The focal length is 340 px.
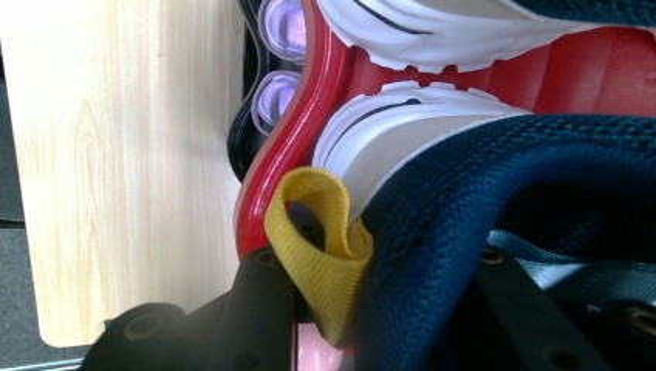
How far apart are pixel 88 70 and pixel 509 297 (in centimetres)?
45.9

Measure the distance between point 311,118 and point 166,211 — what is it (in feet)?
1.215

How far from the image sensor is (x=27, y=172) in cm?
38.6

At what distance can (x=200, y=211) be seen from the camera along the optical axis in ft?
1.491

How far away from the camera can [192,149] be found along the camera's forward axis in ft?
1.407

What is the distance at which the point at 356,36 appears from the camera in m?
0.126

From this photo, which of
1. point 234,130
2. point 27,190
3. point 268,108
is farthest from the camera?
point 27,190

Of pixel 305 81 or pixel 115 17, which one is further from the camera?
pixel 115 17

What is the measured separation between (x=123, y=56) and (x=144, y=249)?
24.3 centimetres

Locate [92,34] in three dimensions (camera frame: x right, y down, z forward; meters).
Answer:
(-0.258, -0.165, 0.366)

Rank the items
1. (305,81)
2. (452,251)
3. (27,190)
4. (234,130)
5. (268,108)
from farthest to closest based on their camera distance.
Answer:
(27,190)
(234,130)
(268,108)
(305,81)
(452,251)

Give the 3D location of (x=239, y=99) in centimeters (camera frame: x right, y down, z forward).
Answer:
(-11.2, -10.9, 42.7)

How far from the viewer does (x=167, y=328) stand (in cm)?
6.0

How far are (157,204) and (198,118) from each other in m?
0.126

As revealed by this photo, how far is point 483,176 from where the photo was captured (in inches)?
2.60

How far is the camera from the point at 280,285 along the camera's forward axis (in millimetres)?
70

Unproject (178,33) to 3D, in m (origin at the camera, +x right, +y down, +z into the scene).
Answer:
(-0.173, -0.177, 0.388)

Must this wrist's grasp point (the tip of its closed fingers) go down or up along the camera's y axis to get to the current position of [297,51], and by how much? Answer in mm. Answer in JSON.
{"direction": "up", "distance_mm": 127}

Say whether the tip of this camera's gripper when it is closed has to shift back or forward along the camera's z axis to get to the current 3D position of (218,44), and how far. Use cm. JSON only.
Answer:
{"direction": "forward", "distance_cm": 29.0}

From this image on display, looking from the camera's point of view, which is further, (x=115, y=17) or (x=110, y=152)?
(x=110, y=152)

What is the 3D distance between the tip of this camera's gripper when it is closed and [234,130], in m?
0.251

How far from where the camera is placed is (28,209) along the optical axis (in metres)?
0.397

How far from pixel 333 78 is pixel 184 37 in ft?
1.090

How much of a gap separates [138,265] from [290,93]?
0.327 m

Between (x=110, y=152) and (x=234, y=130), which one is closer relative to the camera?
(x=234, y=130)

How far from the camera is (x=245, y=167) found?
0.347m

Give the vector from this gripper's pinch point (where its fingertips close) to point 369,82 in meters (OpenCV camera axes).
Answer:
(0.007, -0.045, 0.012)
